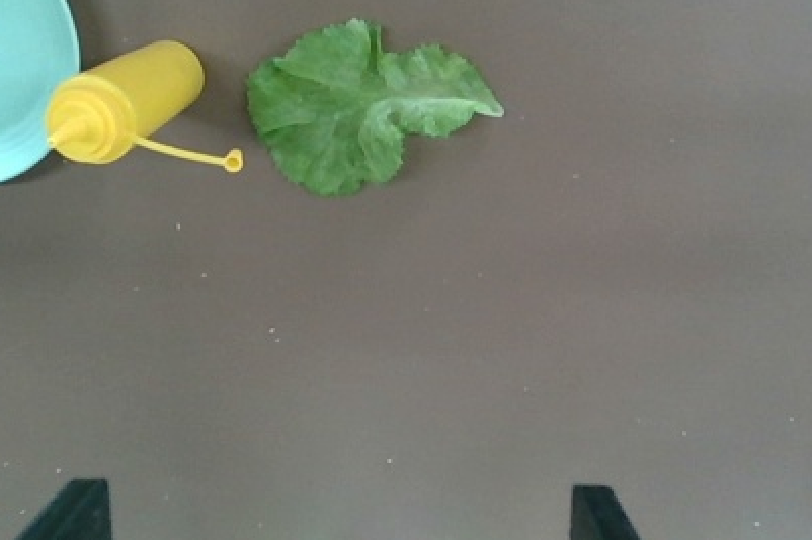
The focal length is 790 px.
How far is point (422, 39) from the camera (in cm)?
52.5
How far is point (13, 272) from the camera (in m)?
0.60
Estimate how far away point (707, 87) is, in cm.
53.1
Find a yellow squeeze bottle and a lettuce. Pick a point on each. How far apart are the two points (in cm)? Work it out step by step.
Yellow squeeze bottle: pixel (104, 112), depth: about 39.4 cm
Lettuce: pixel (335, 104), depth: about 53.0 cm
Difference across the image: about 10.8 cm
Depth difference = 53.0 - 39.4 = 13.6 cm
Distance = sqrt(difference across the image^2 + depth difference^2) = sqrt(10.8^2 + 13.6^2) = 17.4 cm
